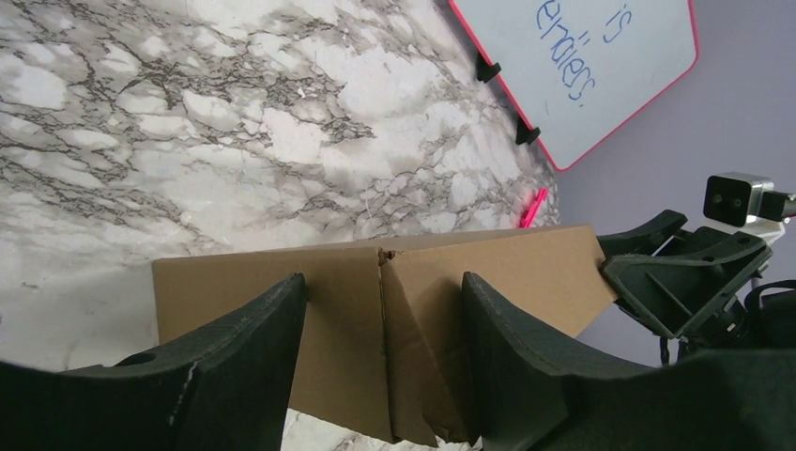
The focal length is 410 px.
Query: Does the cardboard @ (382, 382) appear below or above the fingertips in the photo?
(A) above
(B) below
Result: B
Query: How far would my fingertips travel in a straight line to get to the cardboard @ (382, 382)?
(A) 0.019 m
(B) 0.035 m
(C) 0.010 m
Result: B
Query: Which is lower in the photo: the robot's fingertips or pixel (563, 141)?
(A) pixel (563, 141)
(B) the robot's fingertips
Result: B
